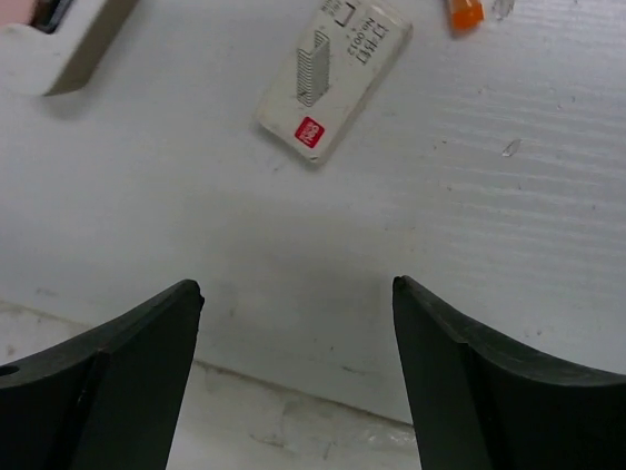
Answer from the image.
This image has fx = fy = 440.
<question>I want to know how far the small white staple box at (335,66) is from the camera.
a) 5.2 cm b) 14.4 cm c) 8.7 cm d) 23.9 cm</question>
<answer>b) 14.4 cm</answer>
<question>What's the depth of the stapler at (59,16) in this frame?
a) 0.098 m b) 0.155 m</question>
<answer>b) 0.155 m</answer>
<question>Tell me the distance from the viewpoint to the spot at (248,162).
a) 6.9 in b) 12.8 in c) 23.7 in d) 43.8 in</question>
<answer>a) 6.9 in</answer>
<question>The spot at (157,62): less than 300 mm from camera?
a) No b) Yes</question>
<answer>b) Yes</answer>
